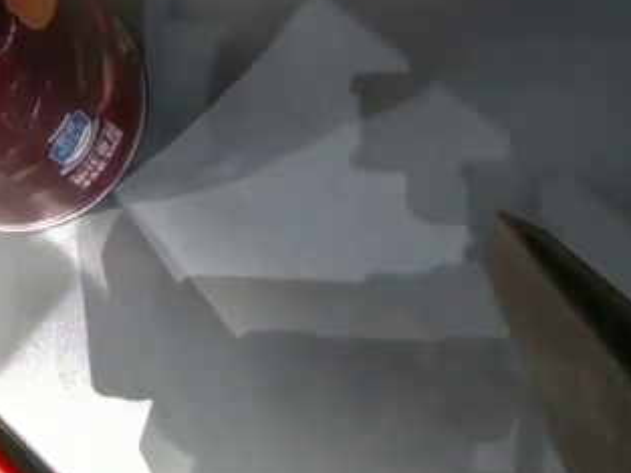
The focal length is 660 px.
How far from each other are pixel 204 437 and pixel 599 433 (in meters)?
0.104

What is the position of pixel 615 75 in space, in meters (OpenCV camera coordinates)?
(0.079, -0.043, 0.195)

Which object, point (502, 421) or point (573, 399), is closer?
point (573, 399)

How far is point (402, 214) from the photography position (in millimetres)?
185

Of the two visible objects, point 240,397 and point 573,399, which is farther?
point 240,397

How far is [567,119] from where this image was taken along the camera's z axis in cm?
19.3

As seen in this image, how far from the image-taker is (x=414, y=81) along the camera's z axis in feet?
0.626

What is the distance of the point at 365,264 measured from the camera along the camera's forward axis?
0.599 ft

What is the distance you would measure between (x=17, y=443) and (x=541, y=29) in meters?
0.185

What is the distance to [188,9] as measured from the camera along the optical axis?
18.9cm

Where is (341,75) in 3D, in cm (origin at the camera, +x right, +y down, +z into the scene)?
(0.6, -4.5, 19.0)

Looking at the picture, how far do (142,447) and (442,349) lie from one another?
8.4 centimetres

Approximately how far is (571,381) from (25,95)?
0.100 meters

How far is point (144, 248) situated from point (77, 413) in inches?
1.94

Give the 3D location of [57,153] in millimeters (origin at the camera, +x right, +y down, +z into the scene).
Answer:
(-56, -18, 136)

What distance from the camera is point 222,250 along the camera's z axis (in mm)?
180

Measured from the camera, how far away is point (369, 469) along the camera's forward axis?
0.575 feet

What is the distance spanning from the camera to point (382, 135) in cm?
18.8

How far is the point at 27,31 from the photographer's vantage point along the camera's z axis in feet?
0.338

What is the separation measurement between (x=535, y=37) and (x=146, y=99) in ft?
0.355
